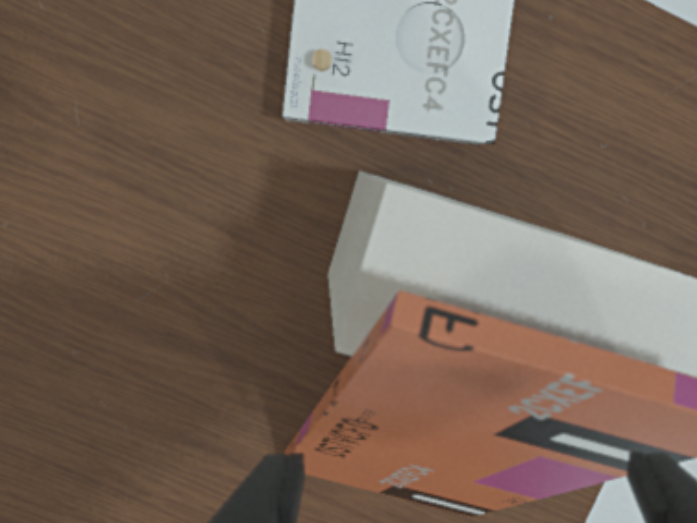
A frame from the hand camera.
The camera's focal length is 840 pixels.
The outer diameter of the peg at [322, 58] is 7 millimetres.
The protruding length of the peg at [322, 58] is 12 millimetres.
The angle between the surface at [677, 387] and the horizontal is 30 deg.
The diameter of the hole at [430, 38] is 26 millimetres.
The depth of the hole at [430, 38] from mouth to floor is 4 millimetres.
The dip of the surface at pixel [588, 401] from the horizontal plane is 60 deg.
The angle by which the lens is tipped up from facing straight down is 8 deg.
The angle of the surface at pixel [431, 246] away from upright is 90 deg.
